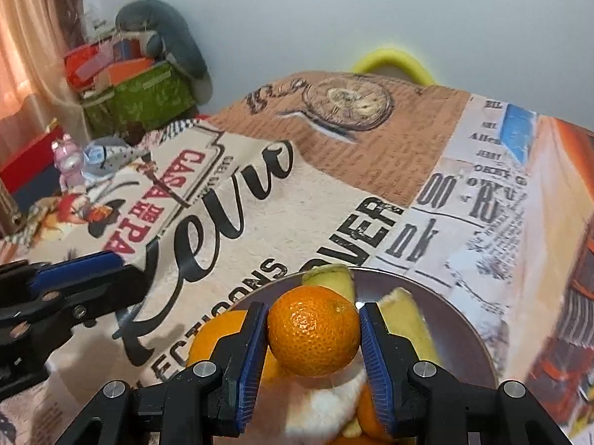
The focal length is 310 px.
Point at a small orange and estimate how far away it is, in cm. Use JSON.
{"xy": [313, 324], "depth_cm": 10.3}
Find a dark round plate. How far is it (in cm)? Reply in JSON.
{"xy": [463, 355], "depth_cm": 16.2}
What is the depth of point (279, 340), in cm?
10.6
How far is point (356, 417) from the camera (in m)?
0.12
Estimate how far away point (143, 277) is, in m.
0.12
